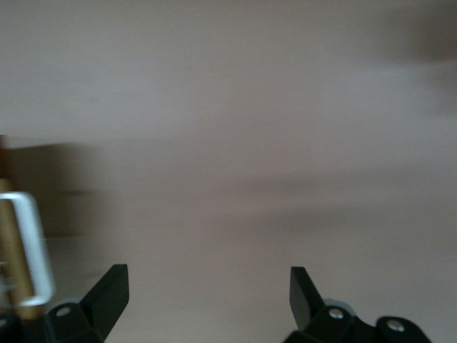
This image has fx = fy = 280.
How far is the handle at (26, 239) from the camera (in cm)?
40.9
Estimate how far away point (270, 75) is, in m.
0.49
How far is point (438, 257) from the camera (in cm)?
56.6
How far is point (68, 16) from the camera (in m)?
0.47
